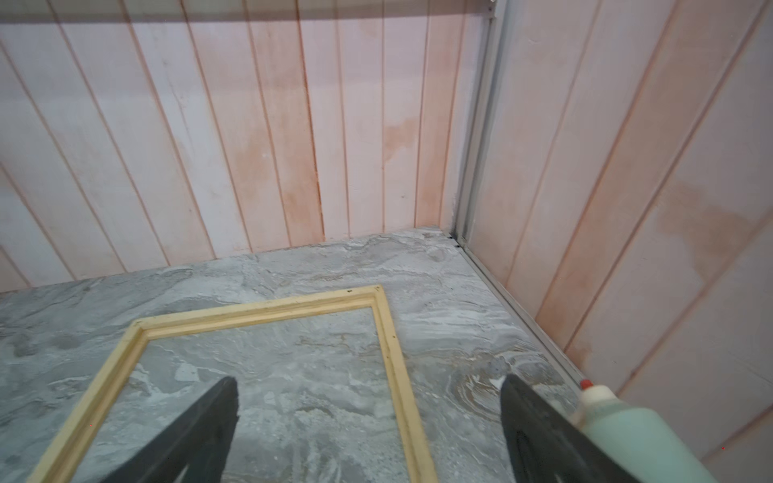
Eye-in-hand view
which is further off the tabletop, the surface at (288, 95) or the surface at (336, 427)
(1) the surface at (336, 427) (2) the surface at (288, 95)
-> 2
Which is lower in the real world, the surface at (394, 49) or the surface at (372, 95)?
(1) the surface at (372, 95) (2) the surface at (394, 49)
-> 1
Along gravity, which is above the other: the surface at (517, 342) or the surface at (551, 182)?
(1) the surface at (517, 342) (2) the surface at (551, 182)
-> 2
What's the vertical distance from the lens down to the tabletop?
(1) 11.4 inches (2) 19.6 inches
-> 1
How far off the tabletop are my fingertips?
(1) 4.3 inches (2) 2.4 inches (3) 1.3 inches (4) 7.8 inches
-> 4
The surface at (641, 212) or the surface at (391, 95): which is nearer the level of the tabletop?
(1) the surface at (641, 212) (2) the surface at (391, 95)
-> 1
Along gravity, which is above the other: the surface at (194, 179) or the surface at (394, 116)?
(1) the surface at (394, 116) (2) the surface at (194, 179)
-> 1
